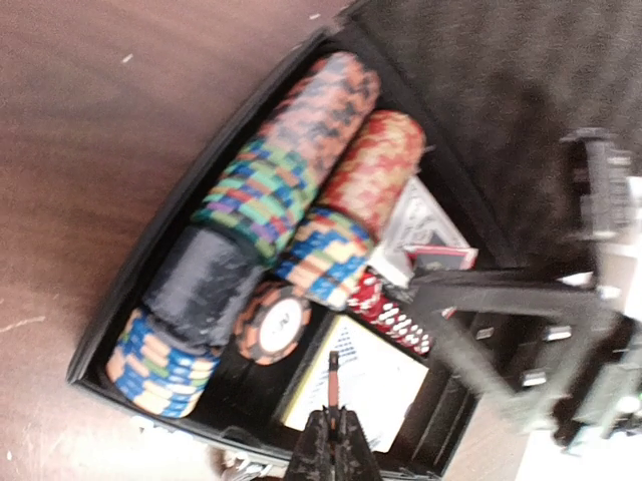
* **the spot at pixel (117, 397) depth estimate:** 97mm
* **range to the spot at pixel (144, 189):** 136mm
* **depth reading for the spot at pixel (51, 116):** 105mm
* **the spot at pixel (100, 425) camera depth:** 121mm
* **distance camera to the spot at pixel (486, 455):** 376mm
* **depth reading for the spot at pixel (134, 358):** 102mm
* **viewer distance to the spot at pixel (131, 173):** 131mm
